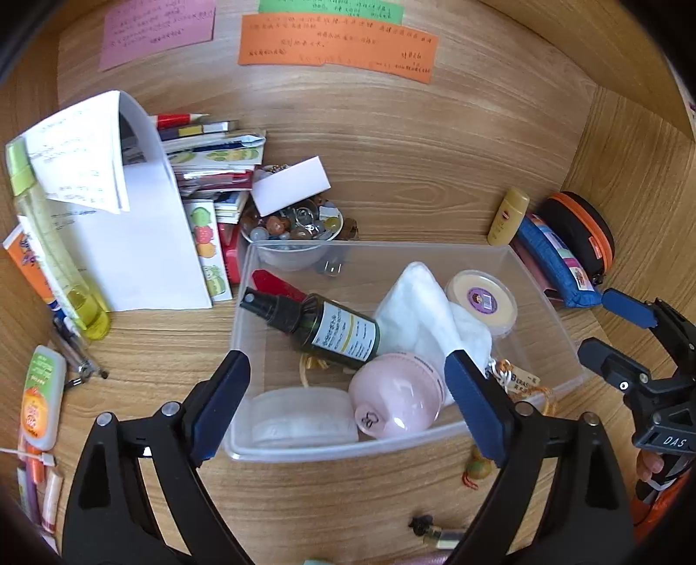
Say the depth of pixel [311, 505]. Use centimeters. Roughly is fine.
14 centimeters.
dist pixel [310, 164] to pixel [400, 460] in centimeters? Roughly is fine.
26 centimeters.
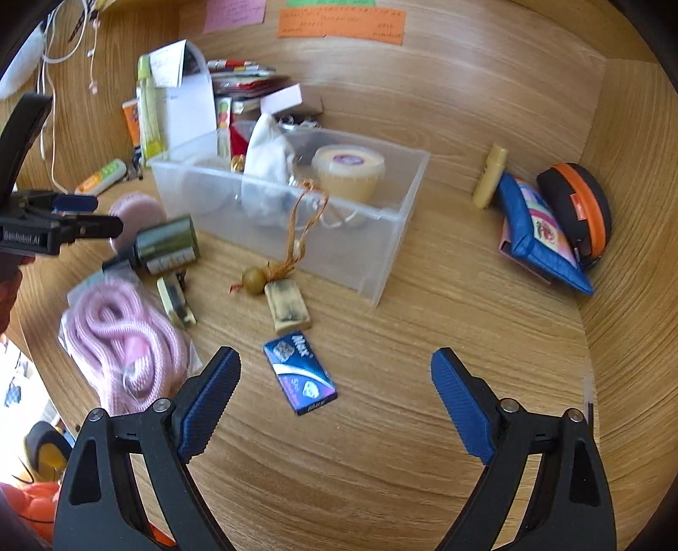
Say the depth of pixel [283, 275]. Use centimeters. Roughly is fine.
20 centimeters.
dist pixel [348, 292] to pixel [165, 251] in centimeters? Roughly is fine.
15 centimeters.
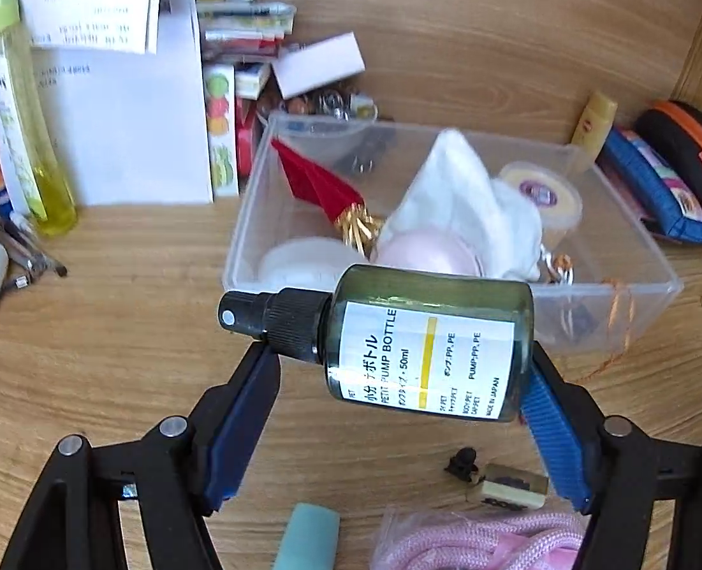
Say the depth of pixel [219, 540]. Use centimeters. Roughly is fine.
15 centimeters.
dist pixel [219, 540] to pixel [491, 314] in centimeters? Roughly is fine.
16 centimeters.
